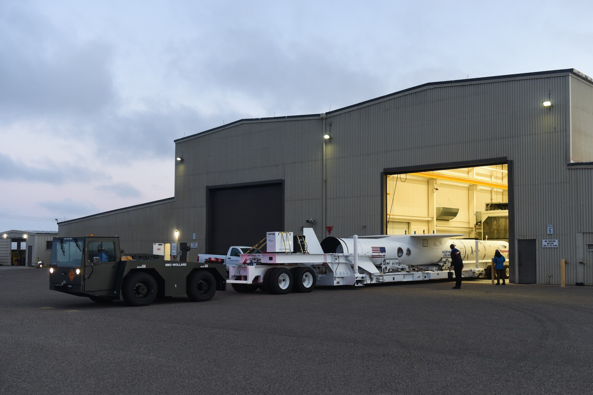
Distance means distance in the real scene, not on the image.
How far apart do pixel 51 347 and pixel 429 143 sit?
21.2m

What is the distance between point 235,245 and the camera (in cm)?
3631

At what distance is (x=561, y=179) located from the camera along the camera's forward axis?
22656 mm

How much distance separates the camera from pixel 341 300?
16.8 meters

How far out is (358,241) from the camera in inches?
888

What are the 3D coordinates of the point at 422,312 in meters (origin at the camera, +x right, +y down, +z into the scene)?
(3.16, 2.86, 13.49)

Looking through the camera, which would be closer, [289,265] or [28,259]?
[289,265]

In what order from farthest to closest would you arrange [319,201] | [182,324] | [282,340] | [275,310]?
[319,201]
[275,310]
[182,324]
[282,340]

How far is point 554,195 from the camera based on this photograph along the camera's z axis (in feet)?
74.6

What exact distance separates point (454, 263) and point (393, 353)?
14.3 m

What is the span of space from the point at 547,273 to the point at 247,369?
19.1m

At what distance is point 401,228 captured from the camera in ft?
101

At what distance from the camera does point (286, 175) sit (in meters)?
32.6

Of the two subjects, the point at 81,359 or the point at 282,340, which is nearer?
the point at 81,359

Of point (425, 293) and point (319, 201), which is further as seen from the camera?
point (319, 201)

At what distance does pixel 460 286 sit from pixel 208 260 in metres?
10.9

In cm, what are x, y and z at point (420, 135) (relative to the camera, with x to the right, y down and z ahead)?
(617, -307, 2692)

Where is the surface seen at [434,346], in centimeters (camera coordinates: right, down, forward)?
(229, 248, 896)

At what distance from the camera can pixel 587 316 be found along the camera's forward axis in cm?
1275

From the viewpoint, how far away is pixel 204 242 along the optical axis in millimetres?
36938

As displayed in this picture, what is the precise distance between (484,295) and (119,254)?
38.6ft

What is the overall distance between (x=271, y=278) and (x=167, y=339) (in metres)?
9.46

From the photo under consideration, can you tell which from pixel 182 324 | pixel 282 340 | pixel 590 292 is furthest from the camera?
pixel 590 292
